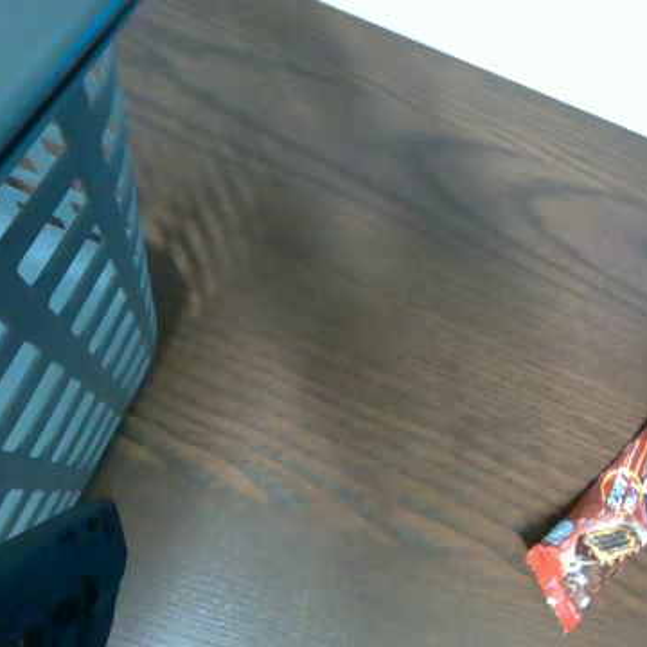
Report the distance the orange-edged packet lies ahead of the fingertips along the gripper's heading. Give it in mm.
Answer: roughly 194 millimetres
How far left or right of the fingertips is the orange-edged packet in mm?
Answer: right by 138 millimetres
